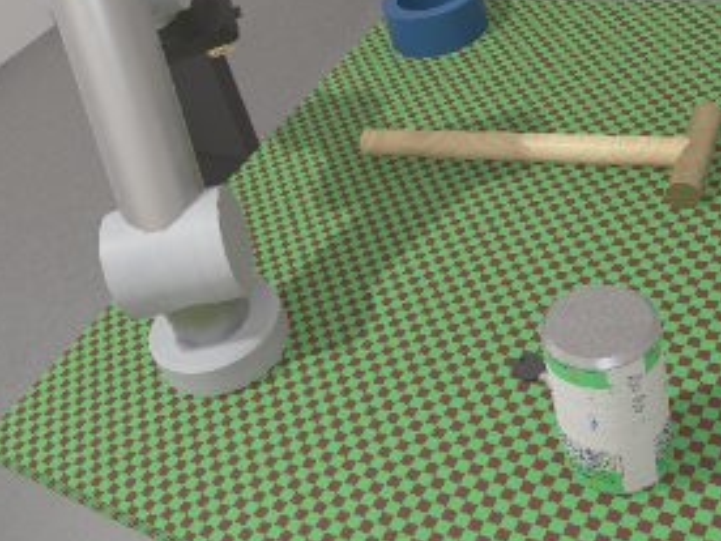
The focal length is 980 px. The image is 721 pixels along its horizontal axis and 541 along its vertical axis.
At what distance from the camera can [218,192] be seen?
709mm

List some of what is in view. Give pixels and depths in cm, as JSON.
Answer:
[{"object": "can", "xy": [609, 388], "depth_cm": 54.4}, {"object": "hammer", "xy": [573, 150], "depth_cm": 84.7}]

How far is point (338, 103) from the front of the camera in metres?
1.047

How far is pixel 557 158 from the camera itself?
0.857 meters

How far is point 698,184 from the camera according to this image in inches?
30.40

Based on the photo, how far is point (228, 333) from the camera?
75.7cm

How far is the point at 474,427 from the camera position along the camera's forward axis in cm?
67.8

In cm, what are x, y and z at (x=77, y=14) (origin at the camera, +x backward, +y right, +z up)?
(-65.6, -19.3, 17.4)

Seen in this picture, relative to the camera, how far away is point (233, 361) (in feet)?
2.436

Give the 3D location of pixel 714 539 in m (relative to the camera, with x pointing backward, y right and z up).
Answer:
(-0.575, 0.202, -0.154)

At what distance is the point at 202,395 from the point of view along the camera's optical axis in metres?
0.763
